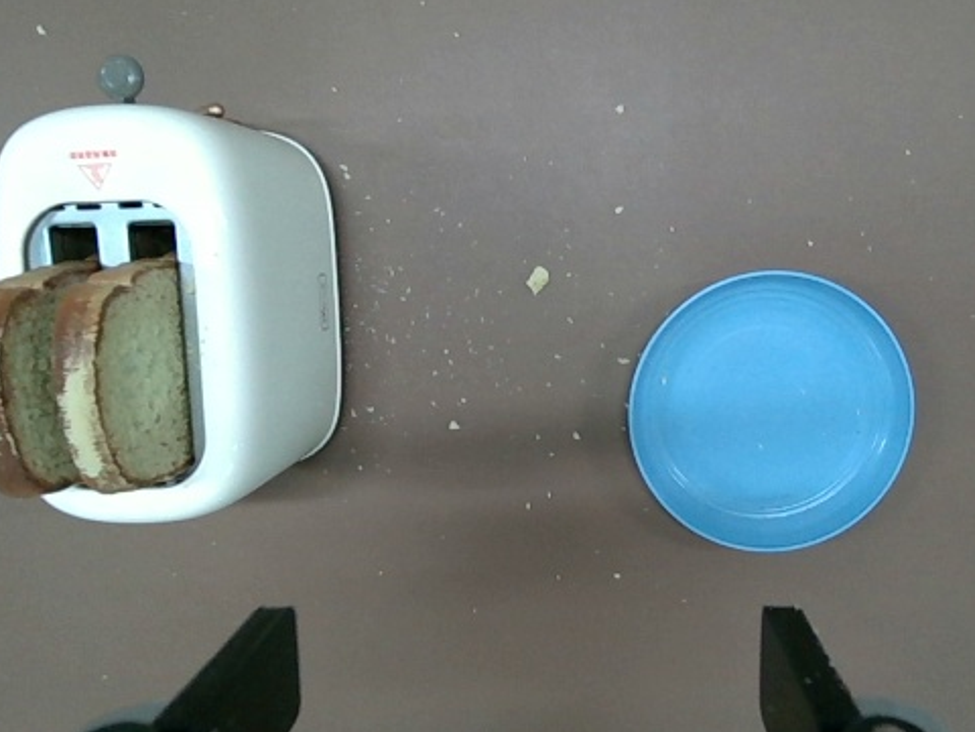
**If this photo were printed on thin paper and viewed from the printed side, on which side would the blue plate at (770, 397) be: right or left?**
right

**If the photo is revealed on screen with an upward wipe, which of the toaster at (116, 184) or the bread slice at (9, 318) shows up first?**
the bread slice

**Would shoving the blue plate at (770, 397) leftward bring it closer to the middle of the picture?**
yes

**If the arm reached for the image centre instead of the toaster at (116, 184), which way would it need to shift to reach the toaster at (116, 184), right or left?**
left

